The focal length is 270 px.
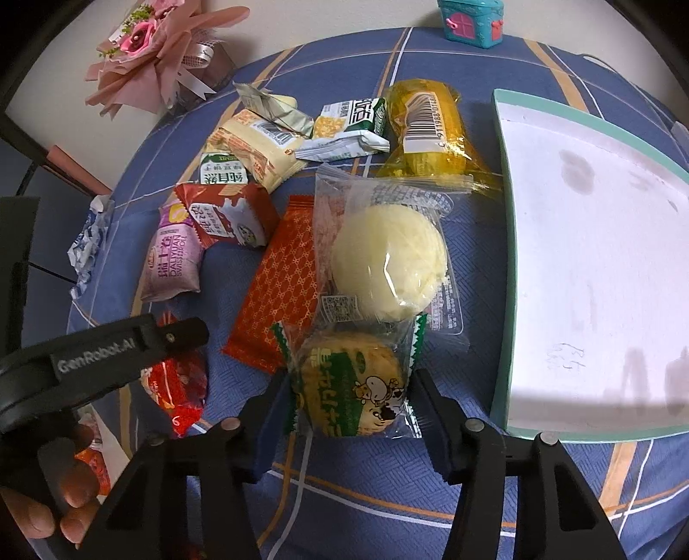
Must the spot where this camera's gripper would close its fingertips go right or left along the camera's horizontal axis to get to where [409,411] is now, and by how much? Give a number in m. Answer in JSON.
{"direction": "right", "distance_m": 0.026}

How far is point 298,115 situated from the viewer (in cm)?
17.2

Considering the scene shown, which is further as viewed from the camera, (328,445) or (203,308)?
(203,308)

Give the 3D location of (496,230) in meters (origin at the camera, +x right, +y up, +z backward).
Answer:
(0.088, 0.043, -0.136)

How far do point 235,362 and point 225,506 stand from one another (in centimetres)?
13.0

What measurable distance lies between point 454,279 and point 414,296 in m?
0.038

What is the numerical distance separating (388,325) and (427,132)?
0.352 ft

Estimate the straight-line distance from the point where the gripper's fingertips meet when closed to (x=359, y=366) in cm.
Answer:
2.7

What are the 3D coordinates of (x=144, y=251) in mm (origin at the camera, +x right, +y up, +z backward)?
(-247, 62, -246)

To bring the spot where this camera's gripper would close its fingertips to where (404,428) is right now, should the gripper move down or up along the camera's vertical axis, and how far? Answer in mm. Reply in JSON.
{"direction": "down", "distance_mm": 24}

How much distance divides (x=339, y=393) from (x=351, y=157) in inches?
6.37

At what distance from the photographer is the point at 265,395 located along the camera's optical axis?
92mm

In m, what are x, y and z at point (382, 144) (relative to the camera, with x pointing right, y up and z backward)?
(0.023, 0.108, -0.156)

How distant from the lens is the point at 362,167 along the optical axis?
0.176 m

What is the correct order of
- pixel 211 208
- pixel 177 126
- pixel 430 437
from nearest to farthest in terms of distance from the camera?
pixel 430 437
pixel 211 208
pixel 177 126

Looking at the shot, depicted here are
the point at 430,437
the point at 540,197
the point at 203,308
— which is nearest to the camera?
the point at 430,437

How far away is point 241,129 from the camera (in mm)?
169

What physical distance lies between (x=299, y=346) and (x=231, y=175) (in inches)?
6.37

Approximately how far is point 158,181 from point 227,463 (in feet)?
1.368

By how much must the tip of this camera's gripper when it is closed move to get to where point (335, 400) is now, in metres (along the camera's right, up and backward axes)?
(-0.006, -0.004, 0.025)

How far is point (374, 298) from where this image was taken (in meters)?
0.111

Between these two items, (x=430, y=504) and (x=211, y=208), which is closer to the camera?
(x=430, y=504)

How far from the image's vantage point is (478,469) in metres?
0.055

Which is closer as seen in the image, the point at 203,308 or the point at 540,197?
the point at 540,197

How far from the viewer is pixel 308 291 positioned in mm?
153

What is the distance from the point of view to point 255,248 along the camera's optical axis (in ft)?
0.608

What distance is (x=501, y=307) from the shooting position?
0.409 feet
